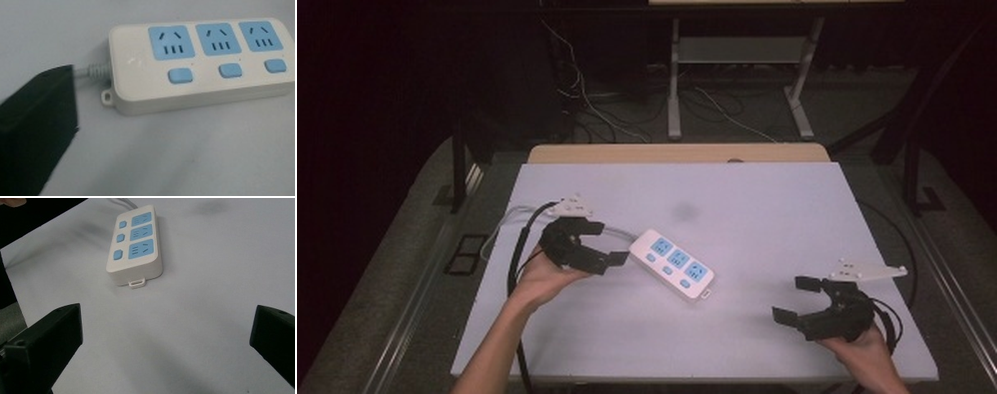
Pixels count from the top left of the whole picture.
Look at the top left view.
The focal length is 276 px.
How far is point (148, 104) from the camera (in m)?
0.206
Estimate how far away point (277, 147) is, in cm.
22.1
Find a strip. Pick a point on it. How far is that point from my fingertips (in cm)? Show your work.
Where the fingertips would meet: at (189, 78), depth ≈ 11.4 cm
Strip: at (205, 64), depth ≈ 22.1 cm
Forward = object depth - fingertip depth = 22.1 - 11.4 = 10.7 cm
Right of the fingertips ≈ 2.2 cm
Down from the fingertips ≈ -0.4 cm
Total distance = √(forward² + right² + down²) = √(10.7² + 2.2² + (-0.4)²) = 10.9 cm
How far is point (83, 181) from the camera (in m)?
0.187
